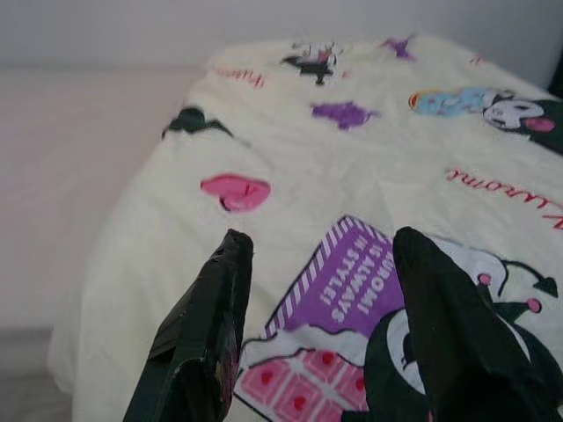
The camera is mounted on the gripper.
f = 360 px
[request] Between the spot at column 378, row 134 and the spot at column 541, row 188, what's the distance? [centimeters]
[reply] Looks like 20.9 cm.
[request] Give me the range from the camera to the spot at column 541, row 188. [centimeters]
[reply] Around 39.2 cm.
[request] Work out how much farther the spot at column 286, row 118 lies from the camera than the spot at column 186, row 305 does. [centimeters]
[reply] 48.1 cm behind.
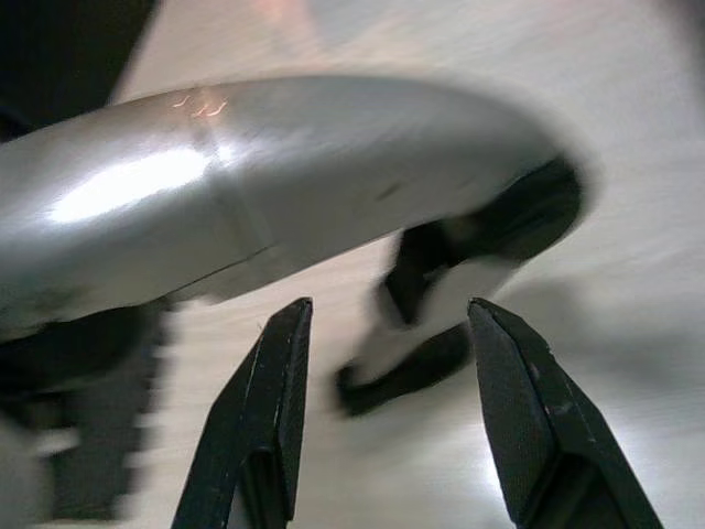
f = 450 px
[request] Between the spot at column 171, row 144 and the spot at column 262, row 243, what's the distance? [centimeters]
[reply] Looks like 4.8 cm.
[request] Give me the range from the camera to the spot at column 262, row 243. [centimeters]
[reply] Around 17.4 cm.
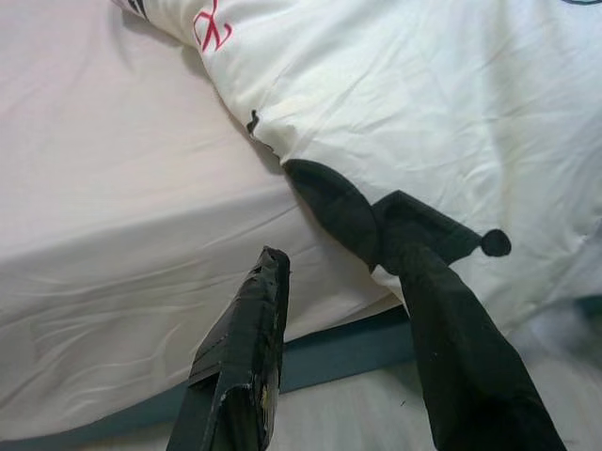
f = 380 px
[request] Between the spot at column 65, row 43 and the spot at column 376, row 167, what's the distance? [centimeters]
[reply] Looks like 46.3 cm.
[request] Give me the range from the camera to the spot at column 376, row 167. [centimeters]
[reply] Around 24.5 cm.
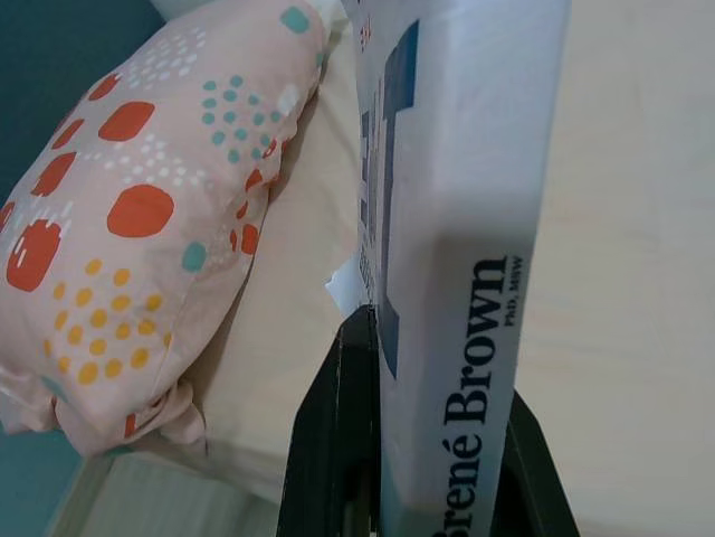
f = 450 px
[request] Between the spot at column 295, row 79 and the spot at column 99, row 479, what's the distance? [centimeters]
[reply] Looks like 93.2 cm.
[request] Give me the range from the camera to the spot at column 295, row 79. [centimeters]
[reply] Around 55.3 cm.
